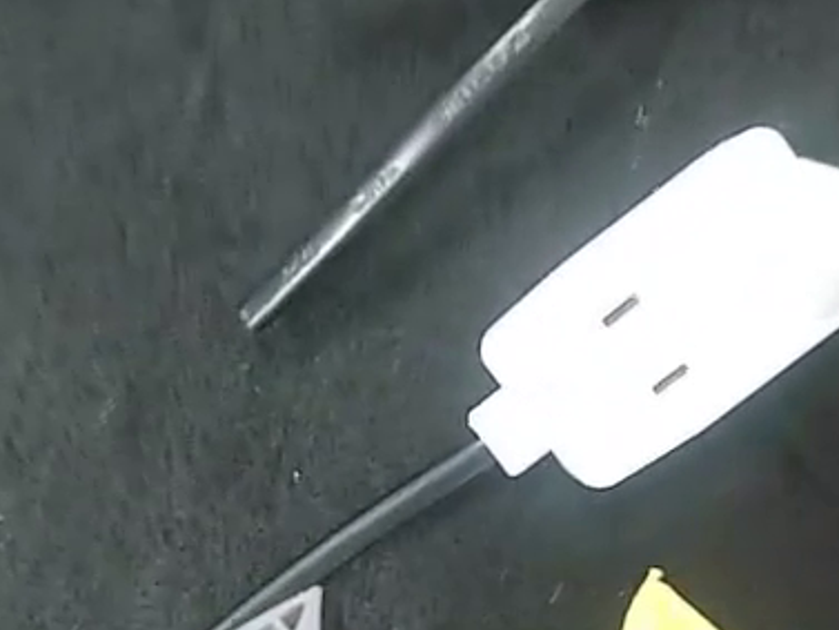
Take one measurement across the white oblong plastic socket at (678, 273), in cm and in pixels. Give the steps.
Actual size ≈ 3.0 cm
Edges: (631, 209), (762, 387)
Size in the image = √((762 - 631)² + (387 - 209)²) = 221 px
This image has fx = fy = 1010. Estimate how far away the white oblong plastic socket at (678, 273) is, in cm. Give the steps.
Depth = focal length · actual size / size in the image = 1010 · 3.0 / 221 = 13.7 cm
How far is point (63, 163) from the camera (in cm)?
15.0
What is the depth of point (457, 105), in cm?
14.6
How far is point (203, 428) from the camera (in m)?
0.157
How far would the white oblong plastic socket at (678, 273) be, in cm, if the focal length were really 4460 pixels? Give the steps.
Depth = focal length · actual size / size in the image = 4460 · 3.0 / 221 = 60.5 cm
